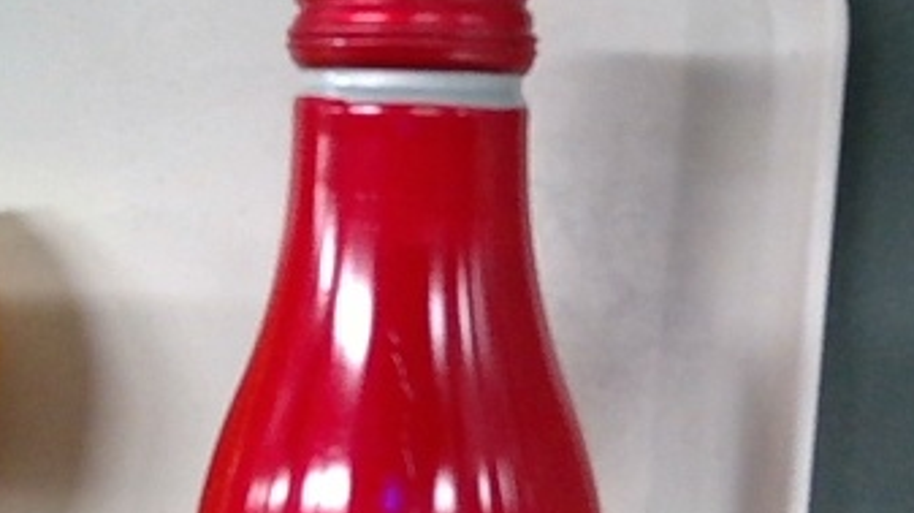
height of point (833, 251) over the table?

It's 0 millimeters up.

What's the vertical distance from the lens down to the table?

It's 184 millimeters up.

